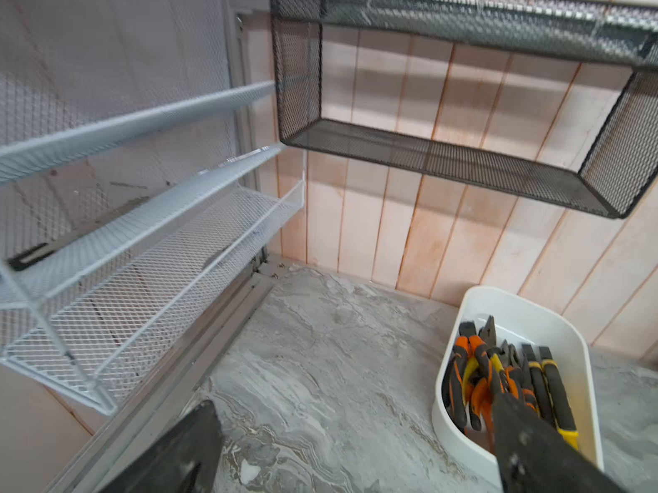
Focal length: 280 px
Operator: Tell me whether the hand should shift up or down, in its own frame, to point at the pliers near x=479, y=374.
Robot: down
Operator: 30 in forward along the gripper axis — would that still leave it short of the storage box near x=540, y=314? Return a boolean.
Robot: false
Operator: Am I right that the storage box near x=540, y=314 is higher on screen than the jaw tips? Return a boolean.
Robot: true
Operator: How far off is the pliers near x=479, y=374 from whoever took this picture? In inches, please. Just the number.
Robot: 13.8
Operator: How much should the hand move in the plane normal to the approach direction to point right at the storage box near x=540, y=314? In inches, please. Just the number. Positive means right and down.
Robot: 10.8, 7.2
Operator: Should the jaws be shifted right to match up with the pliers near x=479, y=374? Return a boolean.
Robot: true
